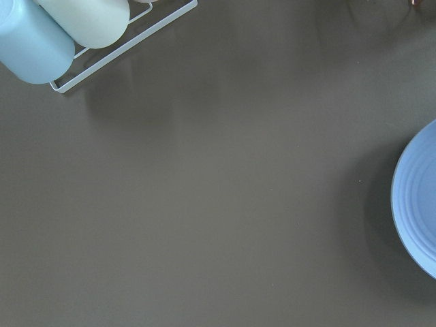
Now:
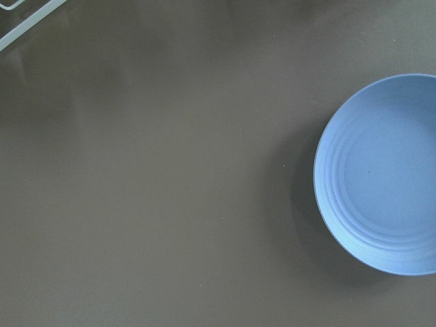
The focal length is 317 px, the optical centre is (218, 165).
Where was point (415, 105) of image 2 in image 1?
out of view
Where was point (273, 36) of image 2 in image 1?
[357, 62]
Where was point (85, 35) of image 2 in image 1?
[188, 51]
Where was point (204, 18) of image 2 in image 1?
[295, 42]
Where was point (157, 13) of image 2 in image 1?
[253, 36]
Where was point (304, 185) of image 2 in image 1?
[377, 201]
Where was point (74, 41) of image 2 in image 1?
[178, 55]
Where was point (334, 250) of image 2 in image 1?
[401, 265]
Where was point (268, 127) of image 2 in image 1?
[346, 144]
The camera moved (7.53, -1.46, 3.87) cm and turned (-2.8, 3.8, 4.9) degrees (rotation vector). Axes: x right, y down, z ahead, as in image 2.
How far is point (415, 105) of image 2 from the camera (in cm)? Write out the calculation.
Match in image 1: out of view, so can't triangulate
Depth by eye ≈ 37.5 cm
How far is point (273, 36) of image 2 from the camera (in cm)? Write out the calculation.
Match in image 1: (357, 62)
Lens distortion: small
Without the rotation = (357, 62) rotated by (2.8, -3.8, -4.9) degrees = (325, 37)
Parallax in x = 325 - 273 = 52 px
Pixels from centre = 325 - 218 = 107 px
Depth = (focal length × move right - pixels from centre × move ahead) / parallax = (317 × 7.53 - 107 × 3.87) / 52 = (2387.01 - 414.09) / 52 = 1972.92 / 52 = 37.9 cm
